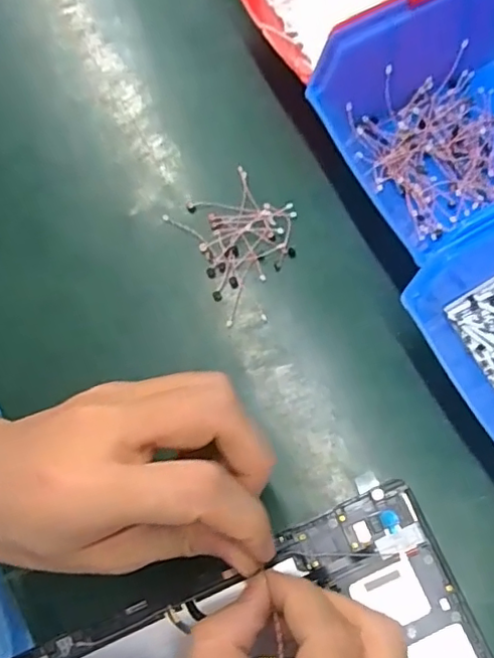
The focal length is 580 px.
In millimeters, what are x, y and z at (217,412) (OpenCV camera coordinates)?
(-9, 31, 206)

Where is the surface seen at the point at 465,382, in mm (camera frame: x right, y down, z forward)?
(121, 30, 305)

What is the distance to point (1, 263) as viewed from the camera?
1.229 feet

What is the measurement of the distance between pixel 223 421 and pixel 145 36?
0.30 metres

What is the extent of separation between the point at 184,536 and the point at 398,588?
0.11 m

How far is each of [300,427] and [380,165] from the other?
0.15 metres

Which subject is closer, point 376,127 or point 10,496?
point 10,496

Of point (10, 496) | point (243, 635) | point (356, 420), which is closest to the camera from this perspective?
point (243, 635)

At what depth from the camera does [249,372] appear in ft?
1.07

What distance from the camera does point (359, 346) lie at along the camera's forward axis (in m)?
0.33

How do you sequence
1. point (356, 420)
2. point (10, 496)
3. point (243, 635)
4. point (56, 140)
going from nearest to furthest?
point (243, 635) < point (10, 496) < point (356, 420) < point (56, 140)

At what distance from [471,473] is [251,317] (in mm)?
149

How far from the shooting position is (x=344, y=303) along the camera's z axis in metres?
0.34

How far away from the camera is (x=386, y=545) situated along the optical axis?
0.26m

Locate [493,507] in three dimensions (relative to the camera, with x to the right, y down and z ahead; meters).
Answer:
(0.129, 0.093, 0.276)

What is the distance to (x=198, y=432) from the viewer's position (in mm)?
208

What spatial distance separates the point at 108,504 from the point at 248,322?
0.16 meters

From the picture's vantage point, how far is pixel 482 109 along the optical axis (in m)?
0.36

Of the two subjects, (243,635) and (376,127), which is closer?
(243,635)

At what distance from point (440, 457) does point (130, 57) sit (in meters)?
0.31

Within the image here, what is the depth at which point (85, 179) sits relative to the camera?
1.269 ft

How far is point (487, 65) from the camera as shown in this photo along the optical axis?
1.205 feet

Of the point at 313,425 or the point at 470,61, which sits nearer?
the point at 313,425
